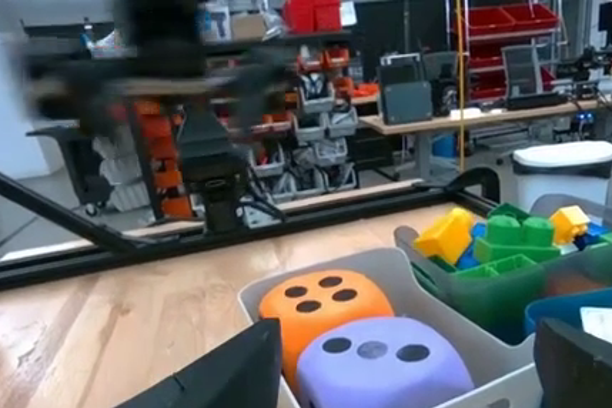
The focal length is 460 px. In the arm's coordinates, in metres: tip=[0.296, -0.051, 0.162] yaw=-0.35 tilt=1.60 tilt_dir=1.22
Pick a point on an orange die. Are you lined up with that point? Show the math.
Orange die: pixel (325, 298)
Going straight down, the gripper lands: below the image
Error right in the image ~ -0.047 m
Error up in the image ~ 0.188 m
Image right, in the arm's axes = (cos(yaw), sin(yaw)) = (cos(-0.35), sin(-0.35)) = (0.939, -0.343)
Image up, in the arm's axes = (-sin(yaw), cos(yaw)) = (0.343, 0.939)
Move = error right * image right + error up * image up = -0.047 * (0.939, -0.343) + 0.188 * (0.343, 0.939) = (0.020, 0.193) m
New position = tip + move = (0.296, -0.051) + (0.020, 0.193) = (0.316, 0.142) m
Distance to move = sqrt(0.020**2 + 0.193**2) = 0.194 m
Lined up (within 0.02 m)? 0.194 >= 0.02, so no
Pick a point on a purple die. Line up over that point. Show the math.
Purple die: pixel (383, 370)
Going straight down, the gripper lands: below the image
Error right in the image ~ -0.012 m
Error up in the image ~ 0.104 m
Image right, in the arm's axes = (cos(yaw), sin(yaw)) = (cos(-0.35), sin(-0.35)) = (0.939, -0.343)
Image up, in the arm's axes = (-sin(yaw), cos(yaw)) = (0.343, 0.939)
Move = error right * image right + error up * image up = -0.012 * (0.939, -0.343) + 0.104 * (0.343, 0.939) = (0.024, 0.102) m
New position = tip + move = (0.296, -0.051) + (0.024, 0.102) = (0.320, 0.051) m
Distance to move = sqrt(0.024**2 + 0.102**2) = 0.105 m
Lined up already (within 0.02 m)? 0.105 >= 0.02, so no
